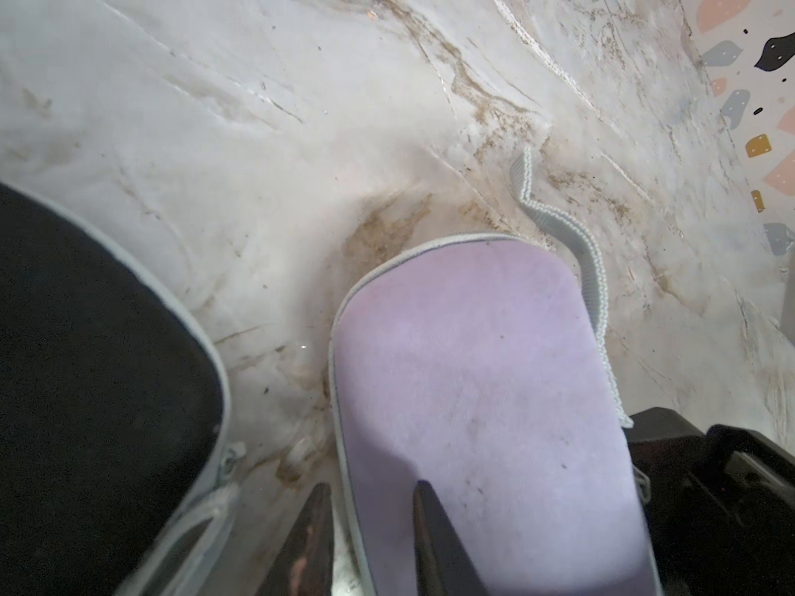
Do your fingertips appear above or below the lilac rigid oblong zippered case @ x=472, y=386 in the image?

below

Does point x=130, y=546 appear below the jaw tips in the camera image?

yes

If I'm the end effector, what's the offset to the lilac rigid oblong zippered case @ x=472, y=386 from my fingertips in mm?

right 28 mm, up 25 mm, forward 15 mm

